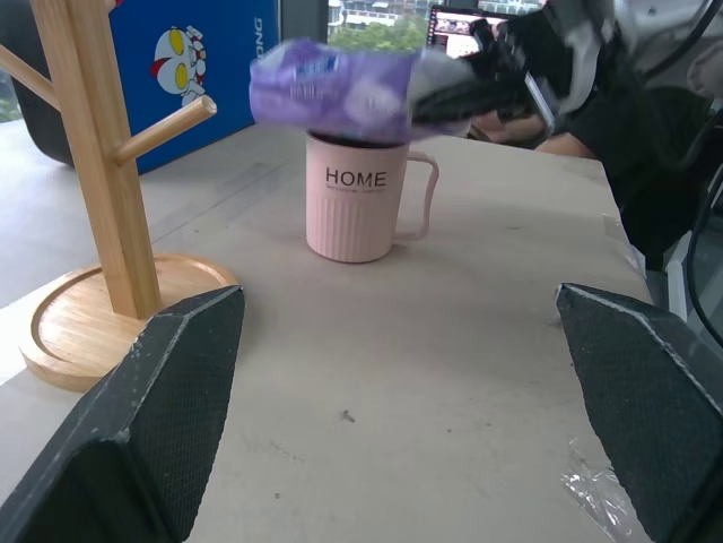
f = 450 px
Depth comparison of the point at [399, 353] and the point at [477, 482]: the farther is the point at [399, 353].
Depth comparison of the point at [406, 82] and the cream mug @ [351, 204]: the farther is the cream mug @ [351, 204].
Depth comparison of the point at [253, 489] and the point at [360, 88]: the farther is the point at [360, 88].
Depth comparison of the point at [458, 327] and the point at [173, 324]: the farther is the point at [458, 327].
